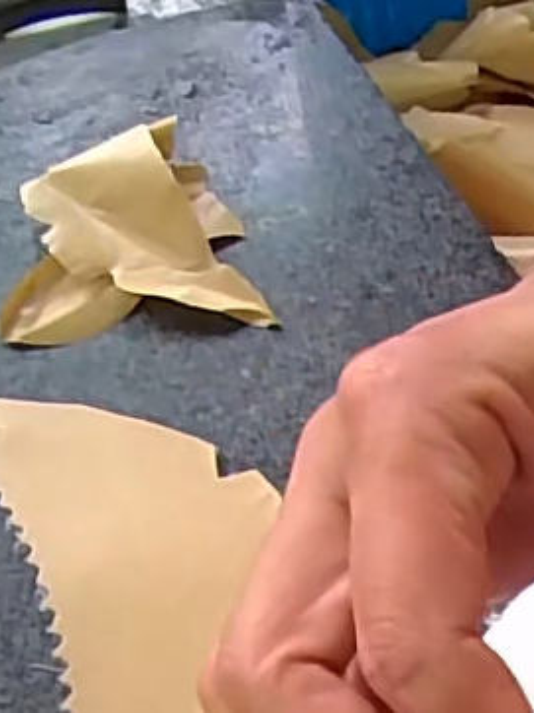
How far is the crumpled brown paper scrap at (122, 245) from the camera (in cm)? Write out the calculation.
Opposite edges: (0, 321), (279, 321)
True span ≈ 9.5 cm
Apparent span = 279 - 0 = 279 px
Focal length ≈ 1120 px
Depth = focal length * true span / apparent span = 1120 * 9.5 / 279 = 38.1 cm
